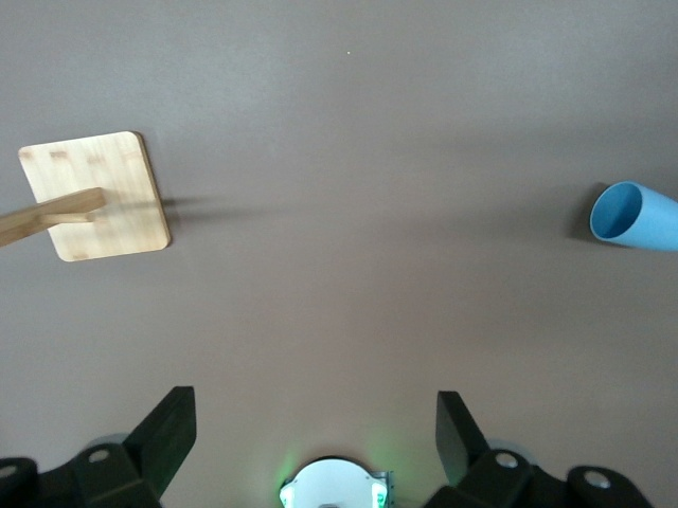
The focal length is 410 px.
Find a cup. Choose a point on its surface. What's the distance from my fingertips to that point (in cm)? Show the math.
Where the fingertips would meet: at (316, 413), depth ≈ 16.4 cm
Cup: at (635, 217), depth ≈ 54.2 cm
Forward = object depth - fingertip depth = 54.2 - 16.4 = 37.8 cm
Right of the fingertips ≈ 40.0 cm
Down from the fingertips ≈ -11.7 cm
Straight-line distance = sqrt(forward^2 + right^2 + down^2) = sqrt(37.8^2 + 40.0^2 + (-11.7)^2) = 56.3 cm
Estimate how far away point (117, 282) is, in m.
0.600
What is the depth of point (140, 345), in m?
0.637
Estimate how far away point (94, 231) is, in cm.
55.9
